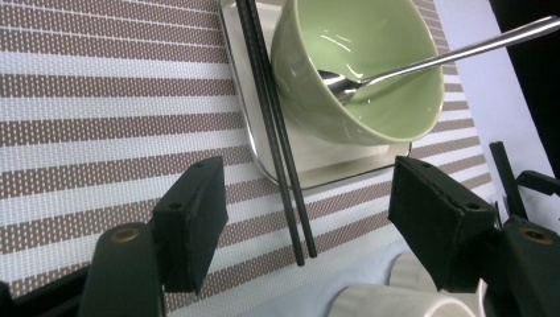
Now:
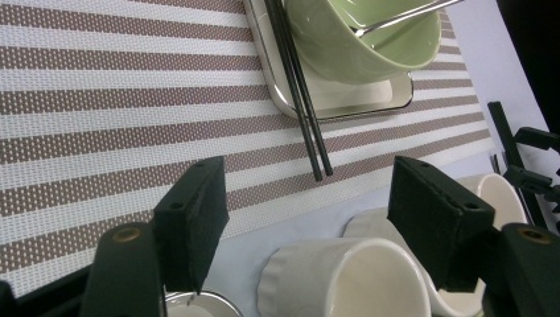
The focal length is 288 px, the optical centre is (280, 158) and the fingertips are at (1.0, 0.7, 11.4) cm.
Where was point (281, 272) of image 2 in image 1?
out of view
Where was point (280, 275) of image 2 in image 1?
out of view
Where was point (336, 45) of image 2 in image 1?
[321, 110]
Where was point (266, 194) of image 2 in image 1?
[241, 276]
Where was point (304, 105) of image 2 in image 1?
[287, 173]
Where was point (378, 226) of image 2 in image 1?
[367, 314]
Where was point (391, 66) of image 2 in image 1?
[382, 139]
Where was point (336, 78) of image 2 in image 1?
[323, 137]
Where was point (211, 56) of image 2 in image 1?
[192, 115]
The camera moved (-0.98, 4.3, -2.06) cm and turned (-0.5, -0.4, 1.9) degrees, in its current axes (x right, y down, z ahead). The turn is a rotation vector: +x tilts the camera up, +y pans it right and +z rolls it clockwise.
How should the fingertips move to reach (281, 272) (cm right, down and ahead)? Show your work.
In image 1: out of view, so can't triangulate
Depth: about 14.7 cm
Right of the camera = (x - centre x) * depth / focal length = (281 - 280) * 14.7 / 288 = 0.1 cm
Down from the camera = (y - centre y) * depth / focal length = (272 - 158) * 14.7 / 288 = 5.8 cm
Offset = (right, down, depth) - fingertips = (0.1, 5.8, 14.7) - (1.0, 0.7, 11.4) = (-0.9, 5.1, 3.3) cm
Between the fingers? no
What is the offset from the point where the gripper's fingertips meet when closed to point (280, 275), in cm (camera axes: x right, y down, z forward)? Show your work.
In image 1: out of view, so can't triangulate
Depth: about 14.5 cm
Right of the camera = (x - centre x) * depth / focal length = (280 - 280) * 14.5 / 288 = 0.0 cm
Down from the camera = (y - centre y) * depth / focal length = (275 - 158) * 14.5 / 288 = 5.9 cm
Offset = (right, down, depth) - fingertips = (0.0, 5.9, 14.5) - (1.0, 0.7, 11.4) = (-1.0, 5.2, 3.1) cm
Between the fingers? no
